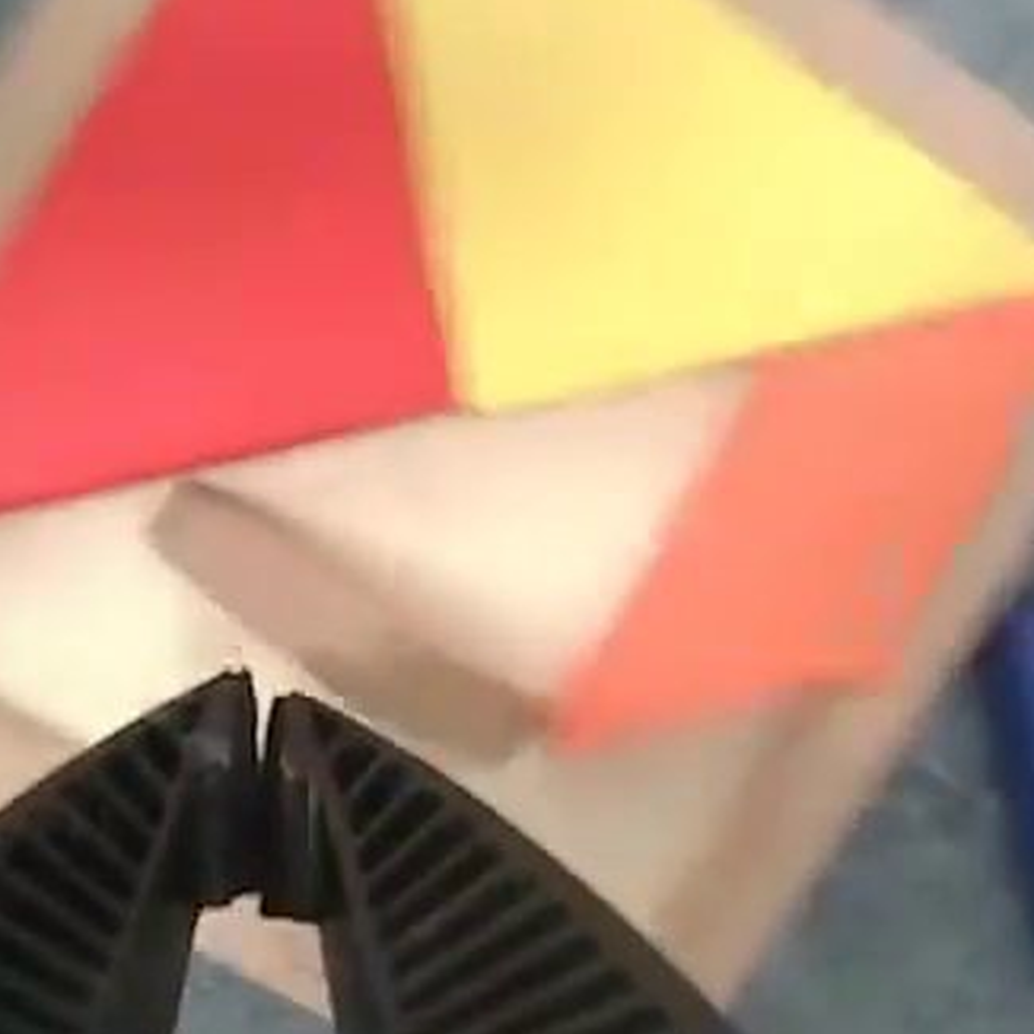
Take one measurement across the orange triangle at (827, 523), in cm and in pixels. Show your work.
Real size ≈ 2.8 cm
Edges: (718, 458), (933, 587)
Size in pixels = sqrt((933 - 718)^2 + (587 - 458)^2) = 251 px
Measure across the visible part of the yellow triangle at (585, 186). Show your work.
Real size ≈ 4.7 cm
Edges: (454, 363), (724, 1)
Size in pixels = sqrt((724 - 454)^2 + (363 - 1)^2) = 452 px
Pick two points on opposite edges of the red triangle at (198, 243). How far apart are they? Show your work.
Real size ≈ 4.7 cm
Edges: (64, 155), (448, 407)
Size in pixels = sqrt((448 - 64)^2 + (407 - 155)^2) = 459 px
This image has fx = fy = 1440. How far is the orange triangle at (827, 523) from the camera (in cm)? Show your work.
Distance = focal length * real size / size in pixels = 1440 * 2.8 / 251 = 16.1 cm
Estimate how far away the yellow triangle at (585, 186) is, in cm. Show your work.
Distance = focal length * real size / size in pixels = 1440 * 4.7 / 452 = 15.0 cm
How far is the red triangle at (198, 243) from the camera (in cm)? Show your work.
Distance = focal length * real size / size in pixels = 1440 * 4.7 / 459 = 14.7 cm
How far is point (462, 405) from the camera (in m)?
0.152
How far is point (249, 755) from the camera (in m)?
0.116
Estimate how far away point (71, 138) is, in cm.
14.8
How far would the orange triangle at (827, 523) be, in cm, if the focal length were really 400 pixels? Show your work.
Distance = focal length * real size / size in pixels = 400 * 2.8 / 251 = 4.5 cm
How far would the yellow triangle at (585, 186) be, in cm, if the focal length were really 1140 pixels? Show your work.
Distance = focal length * real size / size in pixels = 1140 * 4.7 / 452 = 11.9 cm
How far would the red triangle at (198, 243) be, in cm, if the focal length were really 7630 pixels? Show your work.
Distance = focal length * real size / size in pixels = 7630 * 4.7 / 459 = 78.1 cm
